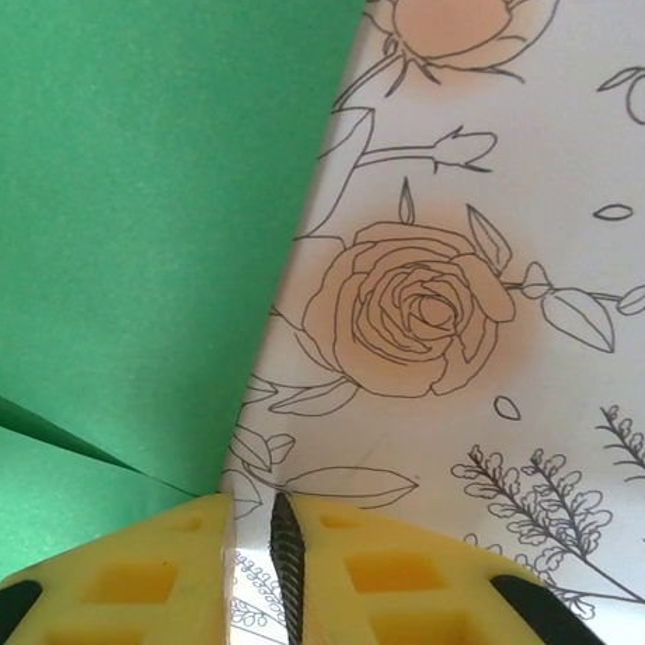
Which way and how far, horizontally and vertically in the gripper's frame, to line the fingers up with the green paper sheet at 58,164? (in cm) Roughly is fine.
Left 3cm, then up 6cm.

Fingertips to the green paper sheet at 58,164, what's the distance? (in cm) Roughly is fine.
~7cm.

